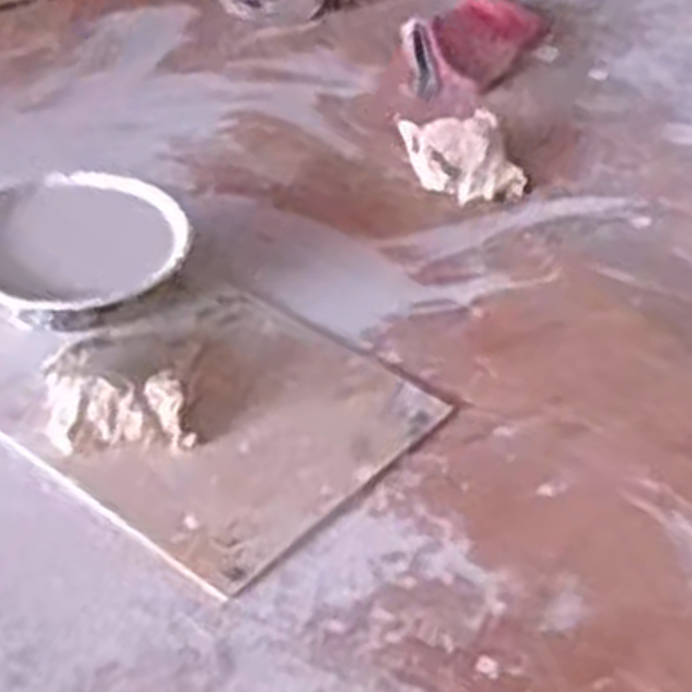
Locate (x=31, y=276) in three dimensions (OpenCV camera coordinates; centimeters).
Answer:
(-22.9, -5.0, 101.6)

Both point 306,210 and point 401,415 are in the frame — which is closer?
point 401,415

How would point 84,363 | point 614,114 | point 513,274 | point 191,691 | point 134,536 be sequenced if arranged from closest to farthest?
point 191,691 → point 134,536 → point 84,363 → point 513,274 → point 614,114

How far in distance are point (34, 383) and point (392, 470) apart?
25.6 cm

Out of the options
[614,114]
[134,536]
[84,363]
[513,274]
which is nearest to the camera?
[134,536]

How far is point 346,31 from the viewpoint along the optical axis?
1385mm

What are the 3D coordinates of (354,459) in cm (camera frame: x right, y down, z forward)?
(0.6, 7.6, 94.8)

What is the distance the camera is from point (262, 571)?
2.845 ft

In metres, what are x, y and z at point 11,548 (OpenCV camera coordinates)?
(-0.208, 0.126, 0.873)

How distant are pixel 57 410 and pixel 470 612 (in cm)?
30.9

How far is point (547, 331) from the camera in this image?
106.1 cm

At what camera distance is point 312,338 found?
1.048 m

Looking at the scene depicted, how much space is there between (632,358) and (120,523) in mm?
397

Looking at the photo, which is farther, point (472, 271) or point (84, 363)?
point (472, 271)

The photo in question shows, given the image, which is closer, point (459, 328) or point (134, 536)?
point (134, 536)

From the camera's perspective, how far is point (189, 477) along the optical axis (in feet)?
3.010

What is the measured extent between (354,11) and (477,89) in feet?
0.613

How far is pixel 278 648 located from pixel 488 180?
51.4 centimetres

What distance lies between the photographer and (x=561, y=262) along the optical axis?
113.2cm

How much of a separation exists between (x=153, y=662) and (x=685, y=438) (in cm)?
39.6

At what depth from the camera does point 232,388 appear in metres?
0.987

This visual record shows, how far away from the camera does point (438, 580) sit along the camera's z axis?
86.7cm

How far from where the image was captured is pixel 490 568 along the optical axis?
0.878m
